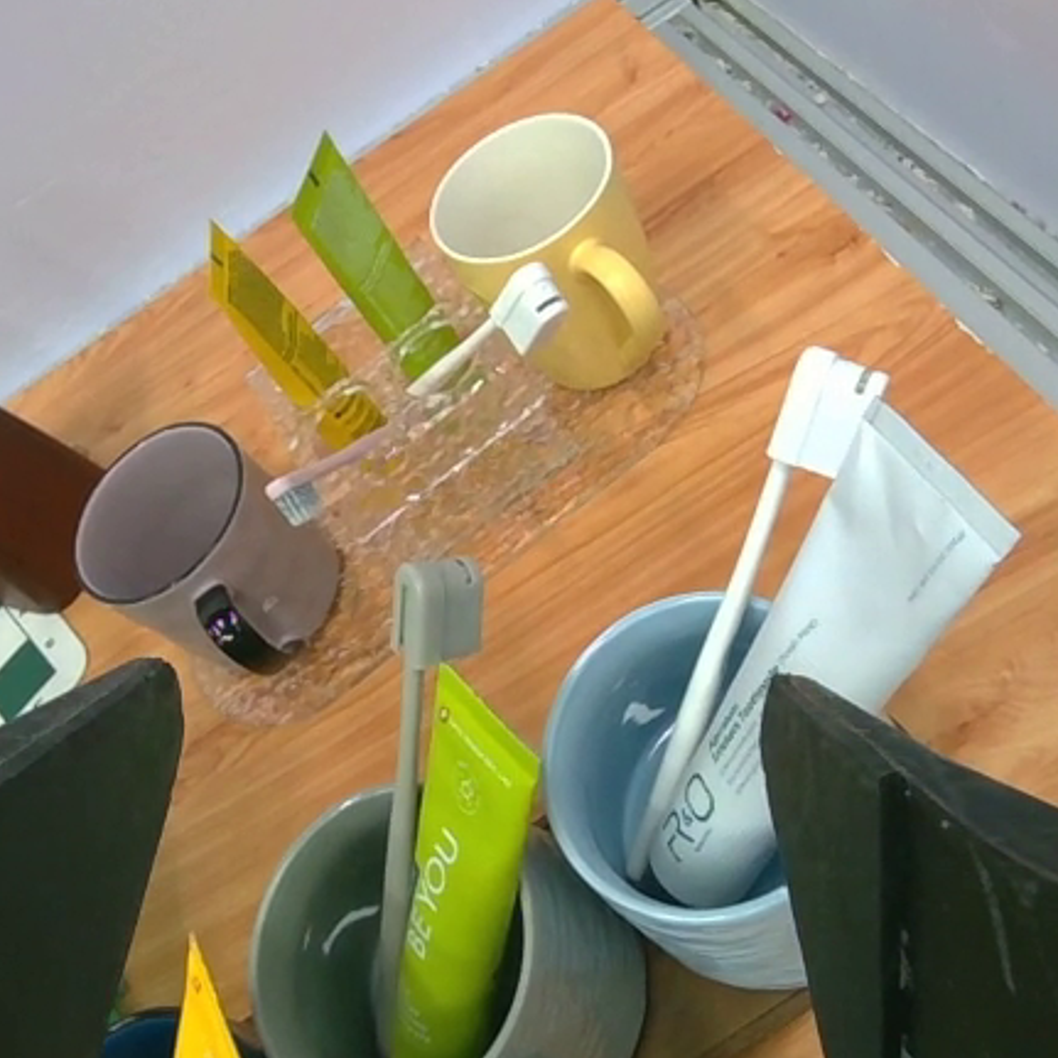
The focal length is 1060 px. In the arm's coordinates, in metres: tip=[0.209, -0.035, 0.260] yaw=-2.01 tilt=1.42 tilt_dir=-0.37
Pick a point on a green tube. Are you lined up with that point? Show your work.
Green tube: pixel (470, 818)
Going straight down, the gripper lands at: (705, 898)
Error right in the picture ≈ -0.054 m
Error up in the picture ≈ 0.020 m
Picture right, in the arm's axes = (cos(yaw), sin(yaw)) = (cos(-2.01), sin(-2.01)) = (-0.425, -0.905)
Picture up, in the arm's axes = (-sin(yaw), cos(yaw)) = (0.905, -0.425)
Move = error right × picture right + error up × picture up = -0.054 × (-0.425, -0.905) + 0.020 × (0.905, -0.425) = (0.041, 0.040) m
Target = tip + move = (0.209, -0.035) + (0.041, 0.040) = (0.250, 0.005) m
Distance to move = √(0.041² + 0.040²) = 0.057 m
Lined up (within 0.02 m)? 0.057 ≥ 0.02, so no
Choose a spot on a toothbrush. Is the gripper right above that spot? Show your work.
Toothbrush: pixel (833, 393)
Going straight down, the gripper lands at: (705, 898)
Error right in the picture ≈ 0.054 m
Error up in the picture ≈ 0.098 m
Picture right, in the arm's axes = (cos(yaw), sin(yaw)) = (cos(-2.01), sin(-2.01)) = (-0.425, -0.905)
Picture up, in the arm's axes = (-sin(yaw), cos(yaw)) = (0.905, -0.425)
Move = error right × picture right + error up × picture up = 0.054 × (-0.425, -0.905) + 0.098 × (0.905, -0.425) = (0.066, -0.091) m
Target = tip + move = (0.209, -0.035) + (0.066, -0.091) = (0.275, -0.126) m
Distance to move = √(0.066² + (-0.091)²) = 0.112 m
Lined up (within 0.02 m)? 0.112 ≥ 0.02, so no
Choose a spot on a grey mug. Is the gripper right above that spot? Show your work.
Grey mug: pixel (246, 565)
Going straight down, the gripper lands at: (705, 898)
Error right in the picture ≈ -0.187 m
Error up in the picture ≈ 0.158 m
Picture right, in the arm's axes = (cos(yaw), sin(yaw)) = (cos(-2.01), sin(-2.01)) = (-0.425, -0.905)
Picture up, in the arm's axes = (-sin(yaw), cos(yaw)) = (0.905, -0.425)
Move = error right × picture right + error up × picture up = -0.187 × (-0.425, -0.905) + 0.158 × (0.905, -0.425) = (0.222, 0.102) m
Target = tip + move = (0.209, -0.035) + (0.222, 0.102) = (0.431, 0.067) m
Distance to move = √(0.222² + 0.102²) = 0.244 m
Lined up (within 0.02 m)? 0.244 ≥ 0.02, so no
